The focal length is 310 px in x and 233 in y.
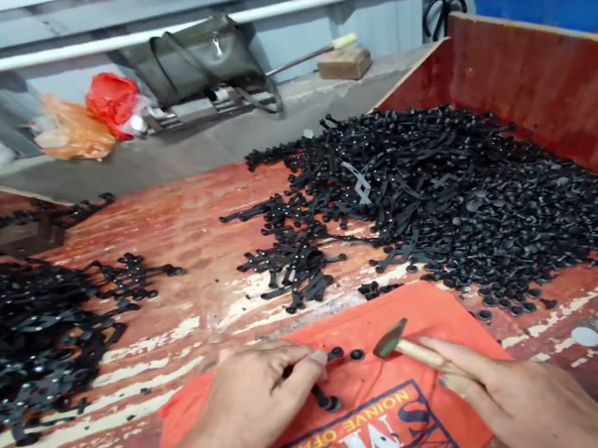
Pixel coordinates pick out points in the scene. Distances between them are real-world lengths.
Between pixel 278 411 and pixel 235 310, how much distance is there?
239 mm

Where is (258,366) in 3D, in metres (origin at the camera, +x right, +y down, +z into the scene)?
(-0.030, 0.148, 0.238)

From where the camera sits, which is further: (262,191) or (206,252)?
(262,191)

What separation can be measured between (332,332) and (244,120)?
1.941ft

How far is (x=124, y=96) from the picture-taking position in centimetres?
65.2

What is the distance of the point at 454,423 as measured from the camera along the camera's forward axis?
22.7cm

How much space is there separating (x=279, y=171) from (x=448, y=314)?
0.505 meters

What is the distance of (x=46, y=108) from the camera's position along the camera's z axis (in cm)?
63.8

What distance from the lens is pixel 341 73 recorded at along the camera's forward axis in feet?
2.225

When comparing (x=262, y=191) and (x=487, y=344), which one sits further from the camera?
(x=262, y=191)

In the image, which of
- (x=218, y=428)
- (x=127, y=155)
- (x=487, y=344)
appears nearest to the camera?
(x=218, y=428)

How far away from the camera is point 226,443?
197 millimetres

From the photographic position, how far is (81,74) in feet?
2.411

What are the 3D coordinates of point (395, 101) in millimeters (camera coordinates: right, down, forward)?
(222, -359, 710)

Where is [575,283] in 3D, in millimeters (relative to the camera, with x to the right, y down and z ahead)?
(332, 93, 297)

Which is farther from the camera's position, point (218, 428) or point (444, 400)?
point (444, 400)

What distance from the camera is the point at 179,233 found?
2.024 ft

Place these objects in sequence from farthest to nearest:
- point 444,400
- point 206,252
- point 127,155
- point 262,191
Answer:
point 127,155, point 262,191, point 206,252, point 444,400

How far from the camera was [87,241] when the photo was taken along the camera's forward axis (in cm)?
67.9

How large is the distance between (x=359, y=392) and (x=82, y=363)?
1.235 ft

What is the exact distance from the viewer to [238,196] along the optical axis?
26.15 inches

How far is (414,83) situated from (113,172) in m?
0.675

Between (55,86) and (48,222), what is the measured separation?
33.3cm
